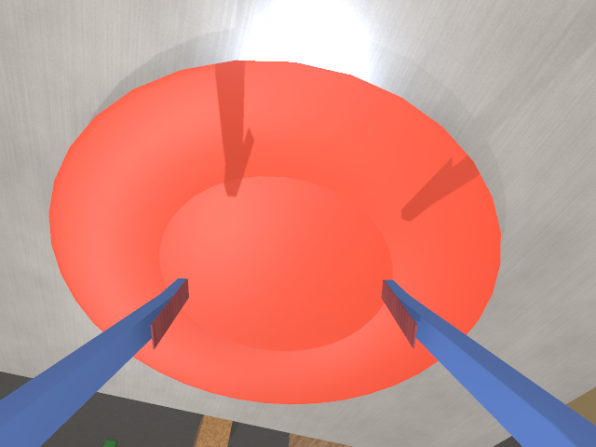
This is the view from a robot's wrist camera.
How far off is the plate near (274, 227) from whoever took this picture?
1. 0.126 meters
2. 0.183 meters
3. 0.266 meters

2

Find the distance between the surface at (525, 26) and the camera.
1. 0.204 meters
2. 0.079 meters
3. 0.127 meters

3

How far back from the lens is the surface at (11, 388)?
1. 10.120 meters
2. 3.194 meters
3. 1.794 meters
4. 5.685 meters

3

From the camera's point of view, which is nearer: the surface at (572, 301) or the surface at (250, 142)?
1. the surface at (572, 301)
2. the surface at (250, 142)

2

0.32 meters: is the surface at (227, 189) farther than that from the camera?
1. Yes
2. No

2

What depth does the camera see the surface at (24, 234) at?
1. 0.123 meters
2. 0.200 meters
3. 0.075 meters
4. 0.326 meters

2

